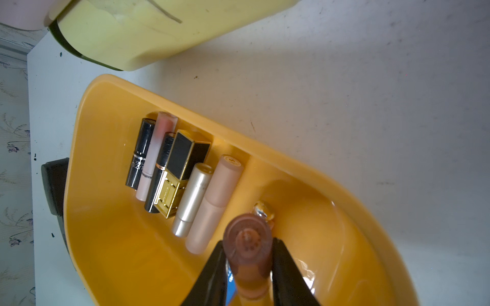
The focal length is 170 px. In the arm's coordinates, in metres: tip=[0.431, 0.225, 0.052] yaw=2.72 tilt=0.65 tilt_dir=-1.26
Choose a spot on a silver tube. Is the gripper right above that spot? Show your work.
Silver tube: pixel (201, 174)
Spot straight below the gripper: (247, 249)
Gap right in the image ≈ -0.056 m
Gap up in the image ≈ 0.033 m
Image right, in the arm's axes = (cos(yaw), sin(yaw)) = (cos(2.72), sin(2.72)) = (-0.912, 0.409)
Image up, in the arm's axes = (-sin(yaw), cos(yaw)) = (-0.409, -0.912)
Move = gap right × image right + gap up × image up = -0.056 × (-0.912, 0.409) + 0.033 × (-0.409, -0.912) = (0.038, -0.053) m
Goal = tip + move = (0.431, 0.225) + (0.038, -0.053) = (0.469, 0.172) m
Distance to move = √(0.038² + (-0.053)²) = 0.065 m
Lined up (within 0.02 m)? 0.065 ≥ 0.02, so no
